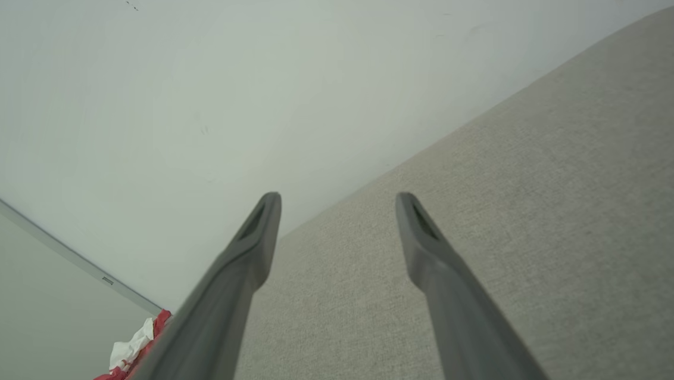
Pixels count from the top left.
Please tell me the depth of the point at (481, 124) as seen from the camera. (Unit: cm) 38.3 cm
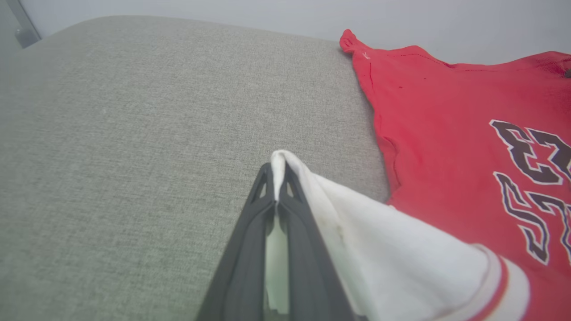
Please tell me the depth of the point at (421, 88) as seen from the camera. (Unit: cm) 24.8 cm
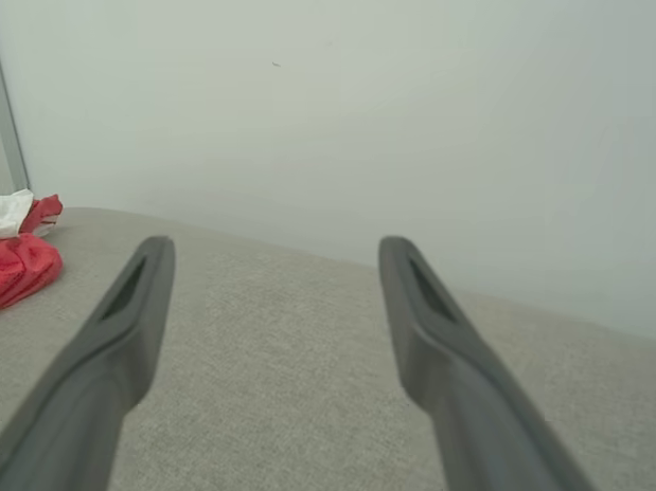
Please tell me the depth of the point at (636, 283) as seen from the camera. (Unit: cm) 52.7 cm
